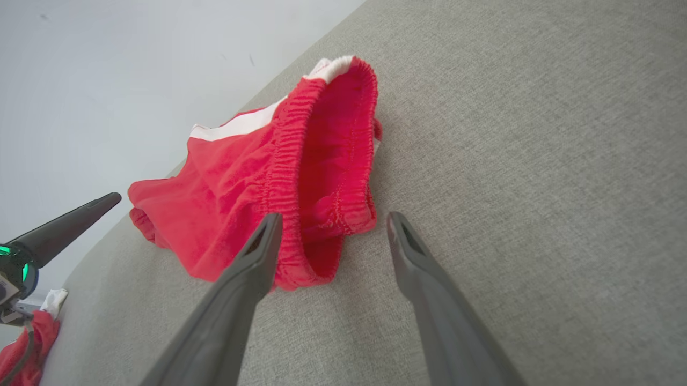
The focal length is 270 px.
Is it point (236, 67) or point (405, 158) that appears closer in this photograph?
point (405, 158)

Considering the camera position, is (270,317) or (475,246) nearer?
(475,246)

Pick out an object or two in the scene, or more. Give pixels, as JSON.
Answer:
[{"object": "elastic waistband", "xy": [296, 159]}]

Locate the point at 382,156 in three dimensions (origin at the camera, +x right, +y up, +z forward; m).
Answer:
(0.025, 0.022, 0.166)

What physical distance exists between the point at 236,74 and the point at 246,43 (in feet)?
0.20

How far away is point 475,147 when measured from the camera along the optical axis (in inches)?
5.45

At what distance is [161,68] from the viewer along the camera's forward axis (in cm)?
45.2

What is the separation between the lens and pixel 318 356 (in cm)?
13.5

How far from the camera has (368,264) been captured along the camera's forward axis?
0.463ft

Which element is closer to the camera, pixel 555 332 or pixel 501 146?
pixel 555 332

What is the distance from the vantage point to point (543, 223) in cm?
11.0

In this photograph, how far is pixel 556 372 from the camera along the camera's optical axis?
0.09 m

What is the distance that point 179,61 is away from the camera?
452mm

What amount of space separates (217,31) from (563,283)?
54.2 centimetres

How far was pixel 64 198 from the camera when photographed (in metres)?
0.58

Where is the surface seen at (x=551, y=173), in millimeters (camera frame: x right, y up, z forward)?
(94, 8, 116)

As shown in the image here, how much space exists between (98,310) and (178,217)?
213 mm

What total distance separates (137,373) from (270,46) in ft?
1.61
